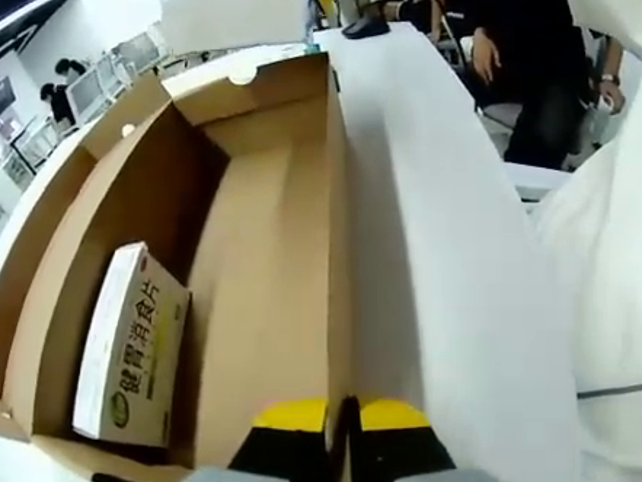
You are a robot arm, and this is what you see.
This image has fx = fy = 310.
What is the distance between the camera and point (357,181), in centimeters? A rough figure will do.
Looks like 25 centimeters.
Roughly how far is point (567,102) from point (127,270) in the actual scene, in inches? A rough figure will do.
38 inches or so.
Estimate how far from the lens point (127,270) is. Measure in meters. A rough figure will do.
Its depth is about 0.16 meters.
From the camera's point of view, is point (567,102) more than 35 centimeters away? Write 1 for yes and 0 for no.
1
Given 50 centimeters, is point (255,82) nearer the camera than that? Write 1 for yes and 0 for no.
1
